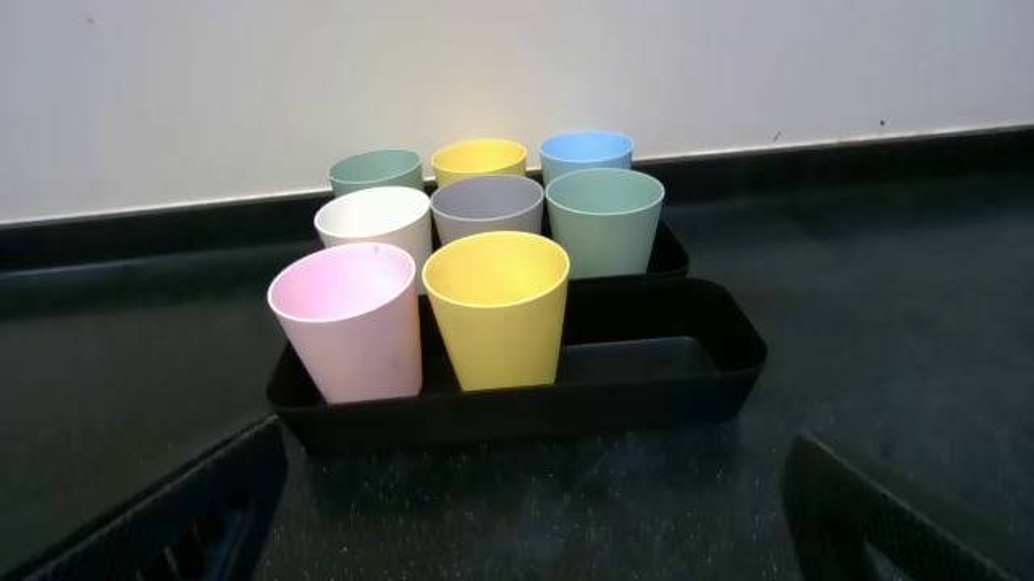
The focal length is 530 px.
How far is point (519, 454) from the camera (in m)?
0.277
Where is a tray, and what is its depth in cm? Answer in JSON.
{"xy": [648, 380], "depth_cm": 25.8}
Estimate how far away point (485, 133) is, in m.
0.460
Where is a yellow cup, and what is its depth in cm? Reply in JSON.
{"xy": [496, 307], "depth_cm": 24.2}
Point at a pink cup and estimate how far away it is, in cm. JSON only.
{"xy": [349, 320], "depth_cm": 24.8}
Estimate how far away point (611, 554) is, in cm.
22.7
